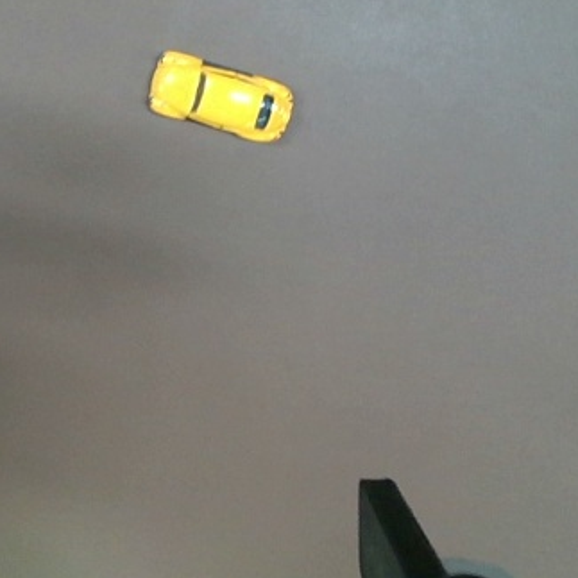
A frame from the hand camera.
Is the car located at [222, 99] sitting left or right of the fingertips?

Right.

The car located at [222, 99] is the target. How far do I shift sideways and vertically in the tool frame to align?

Right 3 cm, up 12 cm.

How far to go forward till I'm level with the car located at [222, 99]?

35 cm.

